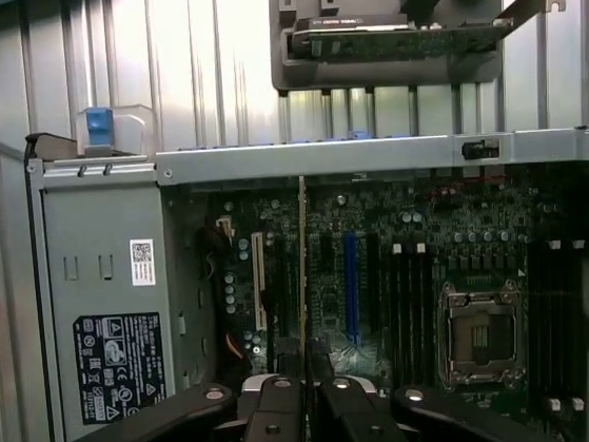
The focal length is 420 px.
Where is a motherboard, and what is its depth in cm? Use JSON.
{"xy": [436, 279], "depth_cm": 37.1}
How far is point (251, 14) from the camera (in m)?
0.375
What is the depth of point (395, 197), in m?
0.369
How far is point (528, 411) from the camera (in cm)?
37.7
